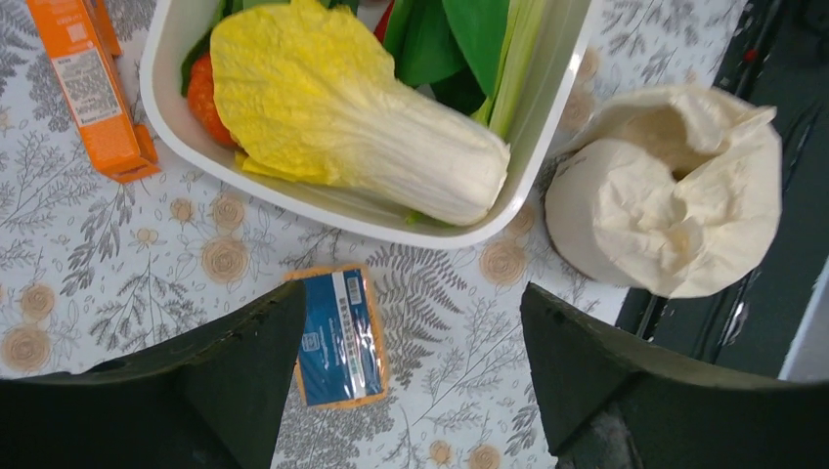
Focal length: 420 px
the yellow-leafed cabbage forward separation from the fingertips along the tool axis: 148 mm
the orange carton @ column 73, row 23 ahead of fingertips along the gripper's pointing direction: 250 mm
depth at the cream bag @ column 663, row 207: 252 mm
end effector lateral offset to the yellow-leafed cabbage: left by 52 mm
